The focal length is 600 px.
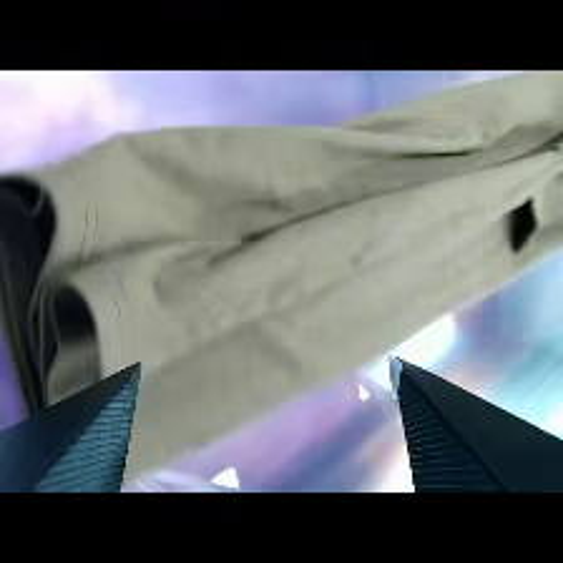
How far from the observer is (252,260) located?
1.113 ft

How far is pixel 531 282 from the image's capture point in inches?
23.67

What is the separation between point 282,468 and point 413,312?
15.6 cm

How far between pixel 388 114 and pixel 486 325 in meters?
0.247

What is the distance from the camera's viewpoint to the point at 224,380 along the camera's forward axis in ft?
1.133

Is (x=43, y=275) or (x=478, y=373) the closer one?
(x=43, y=275)

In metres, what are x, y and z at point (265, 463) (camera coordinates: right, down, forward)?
(0.002, 0.109, 0.381)

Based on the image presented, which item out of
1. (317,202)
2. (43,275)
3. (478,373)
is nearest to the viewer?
(43,275)

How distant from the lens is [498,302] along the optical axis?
560mm

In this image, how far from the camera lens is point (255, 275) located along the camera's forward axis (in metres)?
0.340

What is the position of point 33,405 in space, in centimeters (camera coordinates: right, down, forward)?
(-10.2, 5.1, 27.0)

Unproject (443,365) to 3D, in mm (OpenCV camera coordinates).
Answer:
(153, 63, 512)

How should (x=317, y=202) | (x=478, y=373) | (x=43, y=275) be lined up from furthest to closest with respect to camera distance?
1. (x=478, y=373)
2. (x=317, y=202)
3. (x=43, y=275)

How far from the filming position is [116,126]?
277mm

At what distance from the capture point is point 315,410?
16.01 inches

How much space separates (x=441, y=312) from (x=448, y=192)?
0.104 m

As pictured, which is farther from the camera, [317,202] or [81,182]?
[317,202]

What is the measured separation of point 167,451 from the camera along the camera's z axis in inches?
12.84

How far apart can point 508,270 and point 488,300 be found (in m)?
0.032

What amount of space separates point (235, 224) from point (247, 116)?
5.9 cm

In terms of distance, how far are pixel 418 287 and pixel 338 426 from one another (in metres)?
0.119

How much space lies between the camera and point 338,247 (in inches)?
14.98

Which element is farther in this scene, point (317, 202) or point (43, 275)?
point (317, 202)
